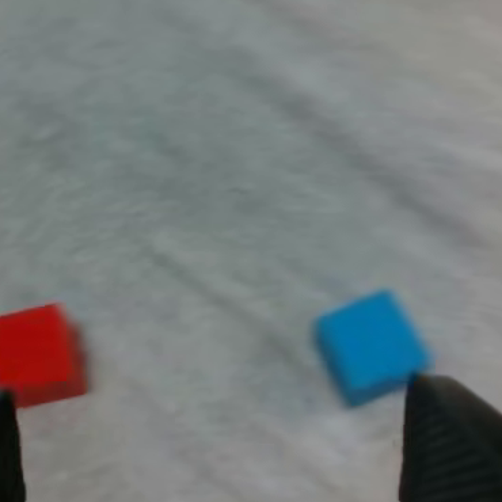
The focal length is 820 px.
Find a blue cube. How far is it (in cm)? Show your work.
Pixel: (372, 346)
Edge pixels: (350, 304), (392, 389)
Size in pixels = √((392 - 350)² + (389 - 304)²) = 95 px
True size ≈ 4.4 cm
Distance from the camera = focal length × true size / size in pixels = 820 × 4.4 / 95 = 38.0 cm
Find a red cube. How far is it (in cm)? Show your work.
Pixel: (34, 352)
Edge pixels: (24, 311), (44, 401)
Size in pixels = √((44 - 24)² + (401 - 311)²) = 92 px
True size ≈ 4.6 cm
Distance from the camera = focal length × true size / size in pixels = 820 × 4.6 / 92 = 41.0 cm
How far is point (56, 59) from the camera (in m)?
0.51
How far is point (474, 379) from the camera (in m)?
0.41
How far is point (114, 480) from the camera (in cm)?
40.7
